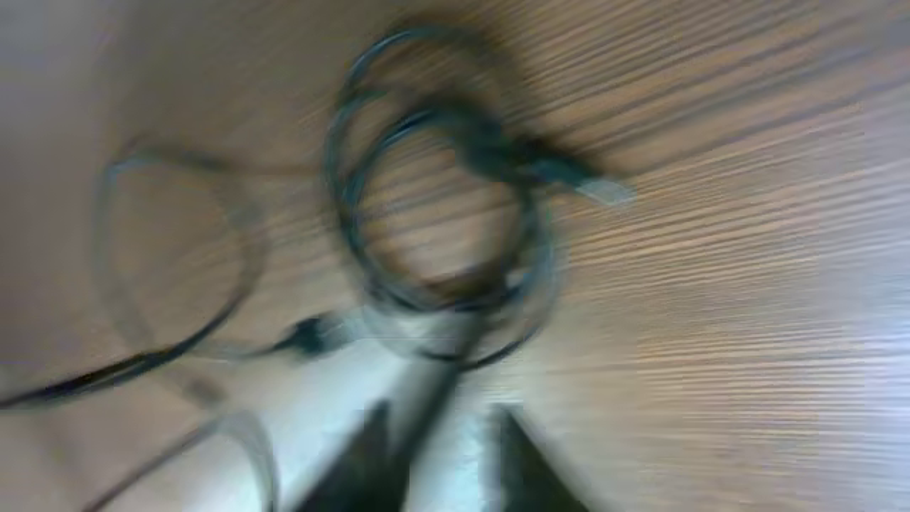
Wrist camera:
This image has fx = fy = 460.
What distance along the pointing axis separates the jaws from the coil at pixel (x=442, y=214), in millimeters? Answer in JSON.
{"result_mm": 111}
